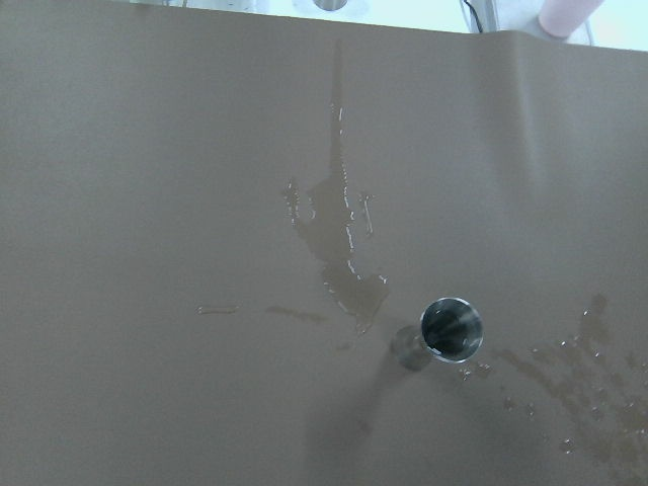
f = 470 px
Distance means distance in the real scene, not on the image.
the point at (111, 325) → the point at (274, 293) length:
156 mm
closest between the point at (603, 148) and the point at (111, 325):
the point at (111, 325)
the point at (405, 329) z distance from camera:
460 mm
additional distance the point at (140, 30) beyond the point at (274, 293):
94 mm
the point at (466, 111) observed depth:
548 mm
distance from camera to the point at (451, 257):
487 mm
